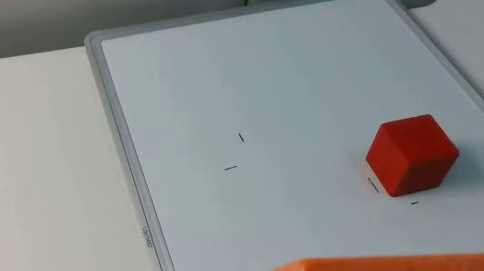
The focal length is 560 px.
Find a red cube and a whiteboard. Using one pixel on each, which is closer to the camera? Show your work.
Red cube: pixel (411, 157), depth ≈ 48.5 cm
Whiteboard: pixel (248, 115), depth ≈ 58.5 cm
Comparison: 48.5 < 58.5
Closer to the camera: red cube
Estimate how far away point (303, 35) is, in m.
0.67
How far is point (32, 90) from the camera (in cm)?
60.8
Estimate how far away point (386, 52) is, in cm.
65.6
